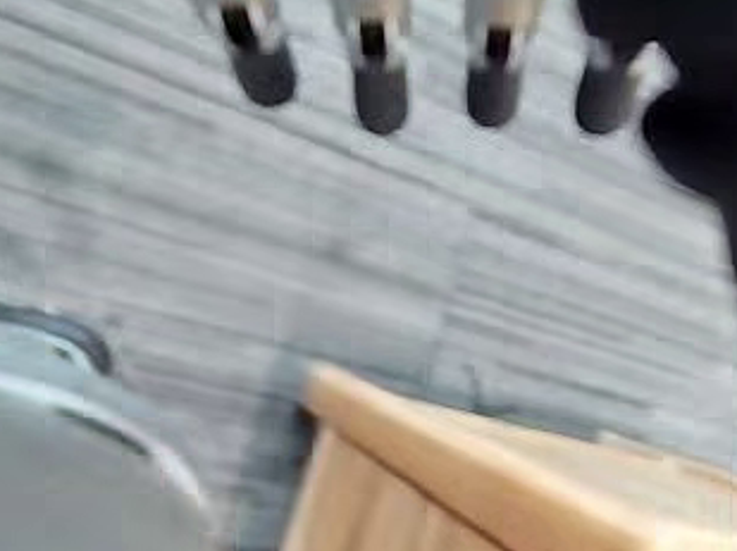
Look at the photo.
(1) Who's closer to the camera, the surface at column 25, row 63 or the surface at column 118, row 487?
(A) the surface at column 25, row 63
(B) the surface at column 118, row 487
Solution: (B) the surface at column 118, row 487
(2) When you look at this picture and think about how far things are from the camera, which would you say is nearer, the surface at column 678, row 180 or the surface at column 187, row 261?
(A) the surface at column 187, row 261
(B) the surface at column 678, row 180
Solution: (B) the surface at column 678, row 180
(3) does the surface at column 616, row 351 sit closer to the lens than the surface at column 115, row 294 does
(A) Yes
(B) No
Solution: (B) No
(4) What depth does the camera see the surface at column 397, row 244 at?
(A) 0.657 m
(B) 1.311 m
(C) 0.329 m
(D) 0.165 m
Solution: (A) 0.657 m
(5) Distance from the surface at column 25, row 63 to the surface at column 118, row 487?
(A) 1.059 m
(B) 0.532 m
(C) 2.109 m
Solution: (B) 0.532 m
